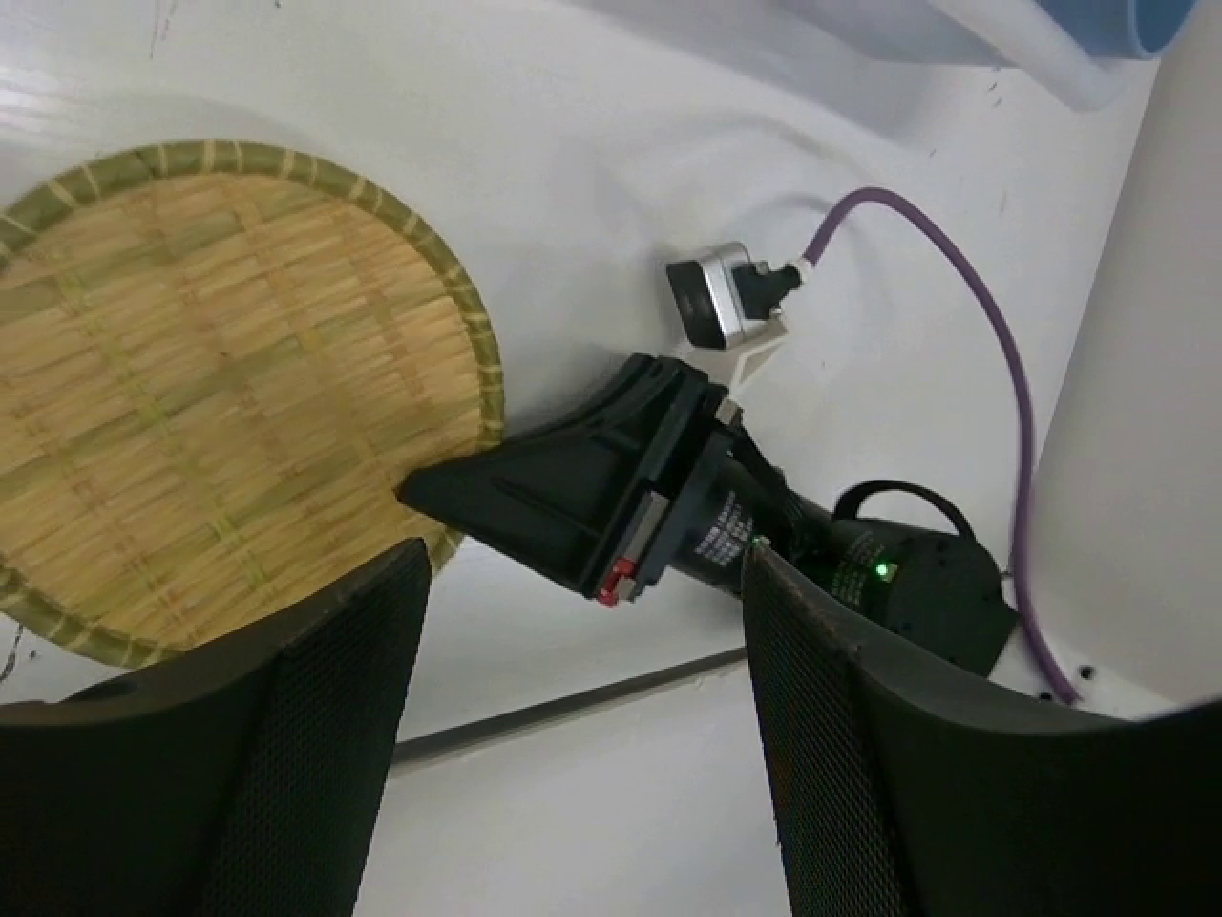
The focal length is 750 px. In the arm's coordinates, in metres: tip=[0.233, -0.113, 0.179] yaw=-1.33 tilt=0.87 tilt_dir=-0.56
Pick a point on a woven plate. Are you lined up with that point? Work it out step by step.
Woven plate: at (243, 339)
Where the gripper would land if lowered vertically: (303, 403)
Offset right in the image ≈ -0.017 m
Offset up in the image ≈ 0.025 m
Image right, in the arm's axes = (cos(yaw), sin(yaw)) = (cos(-1.33), sin(-1.33)) = (0.238, -0.971)
Image up, in the arm's axes = (-sin(yaw), cos(yaw)) = (0.971, 0.238)
Move = offset right * image right + offset up * image up = -0.017 * (0.238, -0.971) + 0.025 * (0.971, 0.238) = (0.020, 0.022) m
Target = tip + move = (0.233, -0.113) + (0.020, 0.022) = (0.253, -0.091) m
Length of the move = sqrt(0.020^2 + 0.022^2) = 0.030 m
Lined up (within 0.02 m)? 0.030 >= 0.02, so no
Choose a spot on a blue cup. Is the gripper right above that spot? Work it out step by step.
Blue cup: at (1117, 27)
Where the gripper would land if lowered vertically: (303, 403)
Offset right in the image ≈ 0.292 m
Offset up in the image ≈ 0.136 m
Image right, in the arm's axes = (cos(yaw), sin(yaw)) = (cos(-1.33), sin(-1.33)) = (0.238, -0.971)
Image up, in the arm's axes = (-sin(yaw), cos(yaw)) = (0.971, 0.238)
Move = offset right * image right + offset up * image up = 0.292 * (0.238, -0.971) + 0.136 * (0.971, 0.238) = (0.202, -0.251) m
Target = tip + move = (0.233, -0.113) + (0.202, -0.251) = (0.435, -0.364) m
Length of the move = sqrt(0.202^2 + (-0.251)^2) = 0.322 m
Lined up (within 0.02 m)? 0.322 >= 0.02, so no
